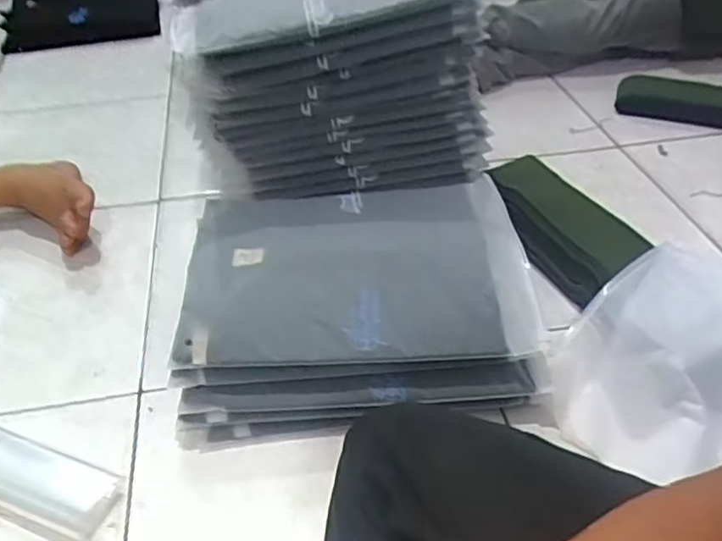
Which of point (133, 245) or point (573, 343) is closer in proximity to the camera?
point (573, 343)

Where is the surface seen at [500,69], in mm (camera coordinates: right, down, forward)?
(290, -418, 1319)

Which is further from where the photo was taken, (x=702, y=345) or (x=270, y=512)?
(x=702, y=345)

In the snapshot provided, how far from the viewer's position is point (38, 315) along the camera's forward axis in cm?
83.9

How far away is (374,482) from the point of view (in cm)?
45.6

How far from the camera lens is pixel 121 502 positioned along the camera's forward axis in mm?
618

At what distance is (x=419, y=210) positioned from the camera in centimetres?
79.2

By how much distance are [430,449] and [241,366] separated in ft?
0.786

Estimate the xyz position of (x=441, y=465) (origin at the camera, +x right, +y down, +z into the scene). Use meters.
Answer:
(0.062, 0.151, 0.486)

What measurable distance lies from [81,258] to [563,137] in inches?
33.33

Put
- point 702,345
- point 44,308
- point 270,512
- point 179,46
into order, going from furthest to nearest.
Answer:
point 44,308 → point 179,46 → point 702,345 → point 270,512

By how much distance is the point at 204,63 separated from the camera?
0.772 meters

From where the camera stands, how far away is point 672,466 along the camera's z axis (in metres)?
0.635

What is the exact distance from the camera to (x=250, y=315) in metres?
0.679

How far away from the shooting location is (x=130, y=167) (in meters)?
1.141

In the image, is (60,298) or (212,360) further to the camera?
(60,298)

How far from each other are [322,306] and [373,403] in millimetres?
118

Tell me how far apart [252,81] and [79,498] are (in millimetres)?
523

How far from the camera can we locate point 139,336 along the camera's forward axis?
81.3 cm

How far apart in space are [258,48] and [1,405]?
1.698 feet

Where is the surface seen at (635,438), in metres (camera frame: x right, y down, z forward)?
(0.280, 0.172, 0.646)

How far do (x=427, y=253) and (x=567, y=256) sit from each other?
22.3cm

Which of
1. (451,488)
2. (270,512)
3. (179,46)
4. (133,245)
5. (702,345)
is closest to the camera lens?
(451,488)
